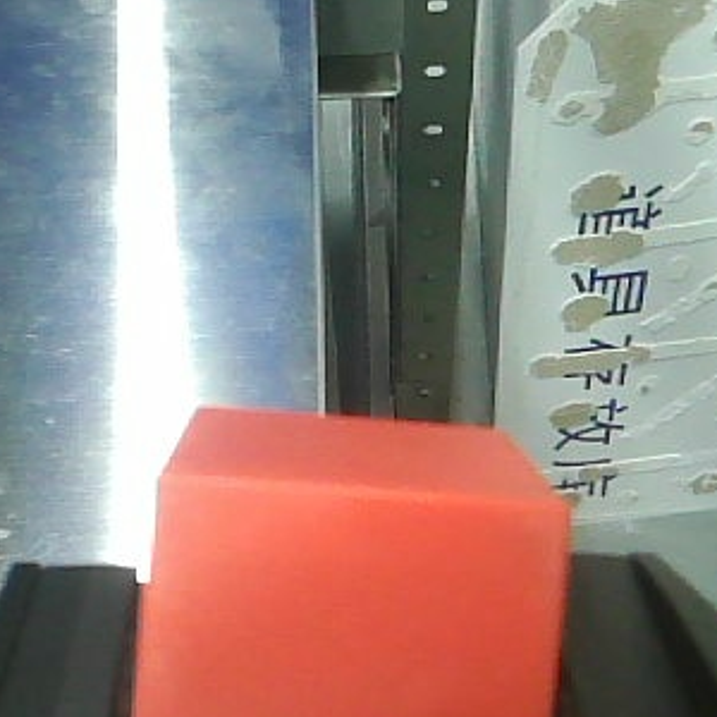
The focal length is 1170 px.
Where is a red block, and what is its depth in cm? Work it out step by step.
Position in the image: (357, 593)
Edges: (139, 634), (555, 672)
Size in pixels = √((555 - 139)² + (672 - 634)²) = 418 px
Physical size ≈ 3.3 cm
Depth = focal length · physical size / size in pixels = 1170 · 3.3 / 418 = 9.2 cm
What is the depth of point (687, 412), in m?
1.091
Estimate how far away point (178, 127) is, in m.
0.447
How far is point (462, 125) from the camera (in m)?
0.794
